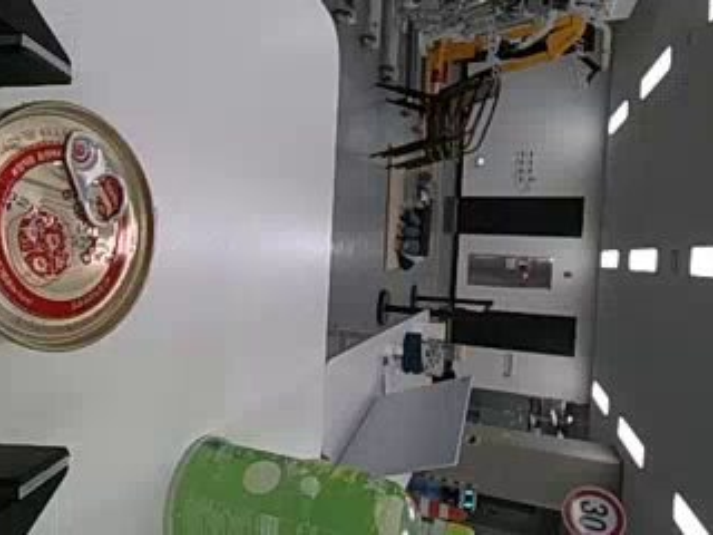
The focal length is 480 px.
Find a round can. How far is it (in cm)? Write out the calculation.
Location: (25, 273)
Endpoints: (27, 105), (27, 346)
Size in the image = 346 - 105 = 241 px
True size ≈ 7.0 cm
Depth = focal length * true size / size in the image = 480 * 7.0 / 241 = 13.9 cm
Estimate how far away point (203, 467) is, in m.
0.261
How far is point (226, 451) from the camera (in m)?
0.270
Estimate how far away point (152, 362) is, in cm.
24.2
